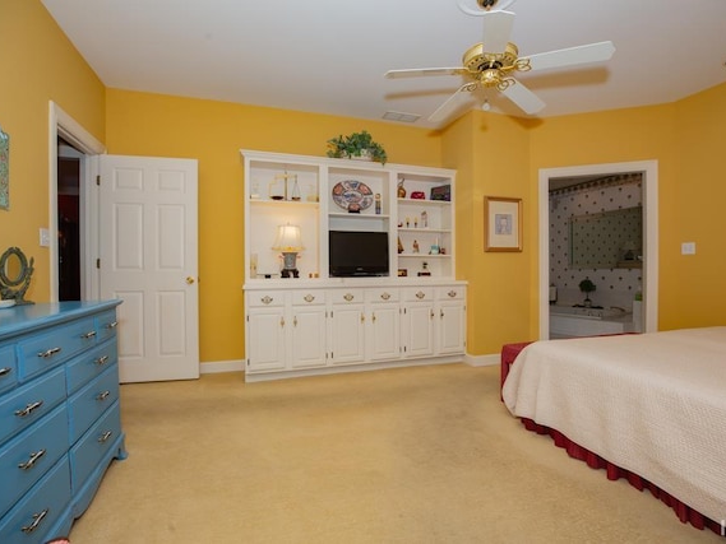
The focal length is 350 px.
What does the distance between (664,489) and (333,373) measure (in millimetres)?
2697

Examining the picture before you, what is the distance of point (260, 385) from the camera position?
3.32m

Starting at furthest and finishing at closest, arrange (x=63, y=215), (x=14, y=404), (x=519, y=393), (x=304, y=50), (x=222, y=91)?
1. (x=63, y=215)
2. (x=222, y=91)
3. (x=304, y=50)
4. (x=519, y=393)
5. (x=14, y=404)

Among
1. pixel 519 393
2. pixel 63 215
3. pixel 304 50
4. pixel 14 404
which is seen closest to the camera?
pixel 14 404

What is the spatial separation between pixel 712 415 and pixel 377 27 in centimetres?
295

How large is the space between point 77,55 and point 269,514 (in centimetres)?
363

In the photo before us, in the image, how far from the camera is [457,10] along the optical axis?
238 cm

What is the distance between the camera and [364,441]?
2209 mm

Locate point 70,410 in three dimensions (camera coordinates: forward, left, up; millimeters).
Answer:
(1477, 1190, -569)

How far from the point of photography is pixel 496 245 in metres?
3.98

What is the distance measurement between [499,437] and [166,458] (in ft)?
6.60

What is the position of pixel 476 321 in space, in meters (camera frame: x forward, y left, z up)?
(3.94, -1.29, -0.56)

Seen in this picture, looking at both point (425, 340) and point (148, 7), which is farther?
point (425, 340)

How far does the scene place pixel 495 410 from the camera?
2.65m

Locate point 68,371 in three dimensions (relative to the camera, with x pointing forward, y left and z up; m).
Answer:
(1.47, 1.19, -0.40)

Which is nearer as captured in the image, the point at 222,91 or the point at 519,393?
the point at 519,393

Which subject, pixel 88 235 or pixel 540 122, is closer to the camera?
pixel 88 235

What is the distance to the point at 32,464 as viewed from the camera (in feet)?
3.92

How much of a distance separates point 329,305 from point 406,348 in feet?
3.23

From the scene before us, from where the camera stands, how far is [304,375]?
3.57m

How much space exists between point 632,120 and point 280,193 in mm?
3956

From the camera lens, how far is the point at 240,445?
220 centimetres

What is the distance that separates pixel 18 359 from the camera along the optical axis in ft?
3.83
